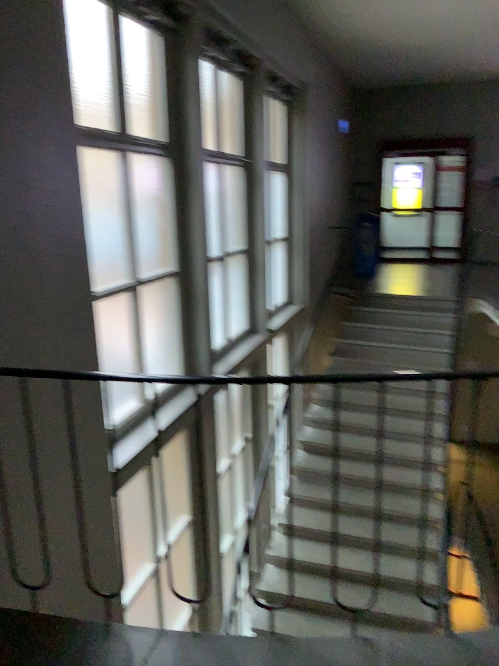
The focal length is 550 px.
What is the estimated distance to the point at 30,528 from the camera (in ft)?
7.50

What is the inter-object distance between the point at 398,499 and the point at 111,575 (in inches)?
73.7

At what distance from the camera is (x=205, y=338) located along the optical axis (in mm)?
4348

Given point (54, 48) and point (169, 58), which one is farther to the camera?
point (169, 58)

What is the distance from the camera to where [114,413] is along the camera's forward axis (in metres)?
3.39

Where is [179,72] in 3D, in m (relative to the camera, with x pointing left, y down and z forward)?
(0.49, -1.83, 3.88)

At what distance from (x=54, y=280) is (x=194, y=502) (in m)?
2.68

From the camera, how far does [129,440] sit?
3.43 m

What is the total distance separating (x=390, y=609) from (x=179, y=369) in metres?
2.83

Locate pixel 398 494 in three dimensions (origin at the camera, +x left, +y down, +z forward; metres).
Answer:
(-0.48, 0.52, 1.81)

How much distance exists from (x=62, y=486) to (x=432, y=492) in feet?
5.34

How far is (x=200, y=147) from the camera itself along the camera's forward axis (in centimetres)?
399

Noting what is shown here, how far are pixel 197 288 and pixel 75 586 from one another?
88.5 inches

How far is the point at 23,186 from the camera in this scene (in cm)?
218

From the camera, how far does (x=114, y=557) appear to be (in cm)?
303

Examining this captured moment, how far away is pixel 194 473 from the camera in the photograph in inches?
177

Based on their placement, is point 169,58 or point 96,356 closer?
point 96,356

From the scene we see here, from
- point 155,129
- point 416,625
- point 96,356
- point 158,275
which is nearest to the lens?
point 416,625

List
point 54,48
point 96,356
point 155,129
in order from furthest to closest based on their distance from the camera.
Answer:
point 155,129 > point 96,356 > point 54,48

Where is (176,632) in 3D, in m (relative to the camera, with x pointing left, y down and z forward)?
(0.25, 1.01, 1.89)

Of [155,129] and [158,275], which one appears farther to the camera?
[158,275]

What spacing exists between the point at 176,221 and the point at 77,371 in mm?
2365

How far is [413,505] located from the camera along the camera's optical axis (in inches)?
71.1
